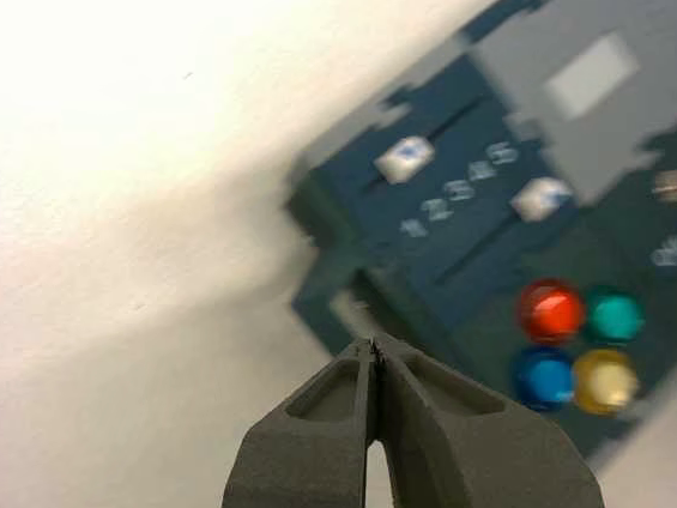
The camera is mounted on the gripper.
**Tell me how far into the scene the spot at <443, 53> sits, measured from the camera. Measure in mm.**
about 258 millimetres

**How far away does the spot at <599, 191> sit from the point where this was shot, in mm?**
about 270 millimetres

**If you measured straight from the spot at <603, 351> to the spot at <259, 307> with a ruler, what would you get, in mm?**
about 193 millimetres

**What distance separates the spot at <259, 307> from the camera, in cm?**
about 31.9 centimetres

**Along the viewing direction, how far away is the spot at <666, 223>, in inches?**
about 10.9 inches

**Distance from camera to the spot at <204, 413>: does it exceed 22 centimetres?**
yes

